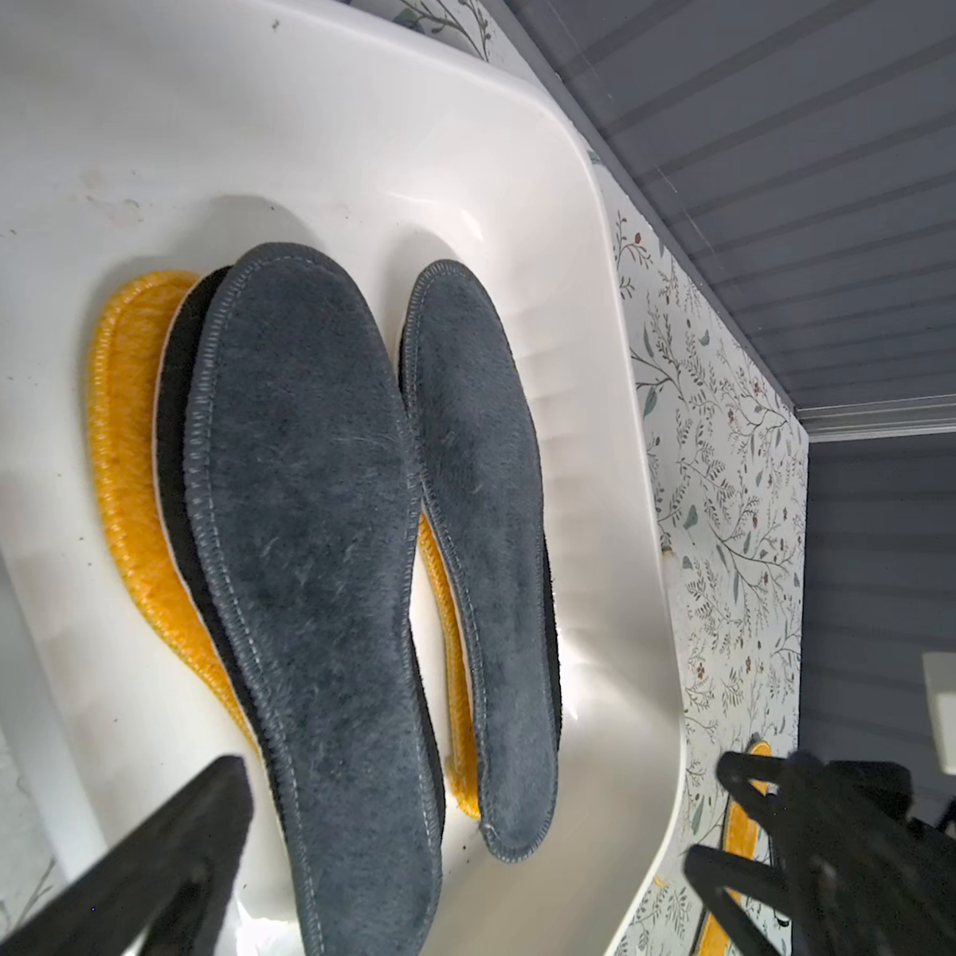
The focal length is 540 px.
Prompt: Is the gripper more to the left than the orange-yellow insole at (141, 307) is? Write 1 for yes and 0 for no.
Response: 0

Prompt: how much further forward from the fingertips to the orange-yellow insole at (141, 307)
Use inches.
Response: 4.3 inches

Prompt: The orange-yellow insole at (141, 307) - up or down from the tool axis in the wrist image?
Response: up

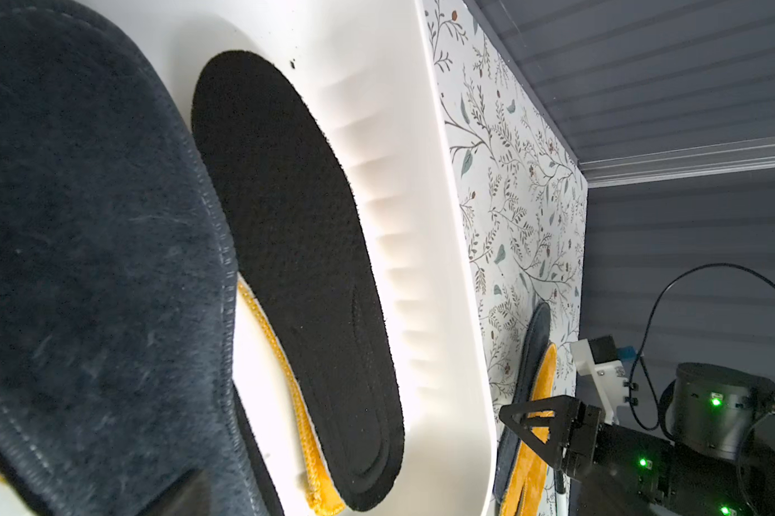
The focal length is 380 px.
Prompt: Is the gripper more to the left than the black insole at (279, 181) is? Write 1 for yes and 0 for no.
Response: 0

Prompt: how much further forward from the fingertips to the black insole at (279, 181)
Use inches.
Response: 4.5 inches

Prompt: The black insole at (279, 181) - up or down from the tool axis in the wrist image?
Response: up

